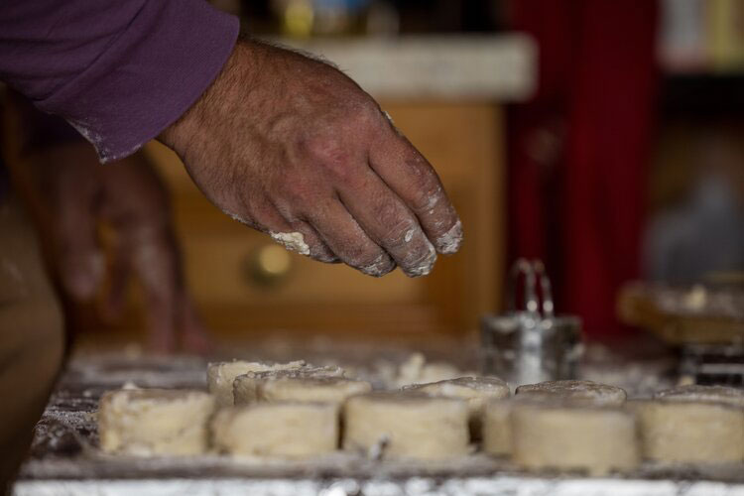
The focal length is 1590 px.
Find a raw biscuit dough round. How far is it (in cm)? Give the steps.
Pixel: (573, 437)
Endpoints: (512, 431), (638, 445)
Size in the image = √((638 − 512)² + (445 − 431)²) = 127 px
Physical size ≈ 6.4 cm
Depth = focal length × physical size ÷ size in the image = 1590 × 6.4 ÷ 127 = 80.1 cm
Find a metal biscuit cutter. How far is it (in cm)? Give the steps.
Pixel: (531, 333)
Endpoints: (527, 260), (533, 383)
Size in the image = √((533 − 527)² + (383 − 260)²) = 123 px
Physical size ≈ 8.4 cm
Depth = focal length × physical size ÷ size in the image = 1590 × 8.4 ÷ 123 = 108.6 cm
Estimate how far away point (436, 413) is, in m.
0.829
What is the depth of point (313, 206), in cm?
91.6
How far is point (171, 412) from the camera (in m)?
0.829
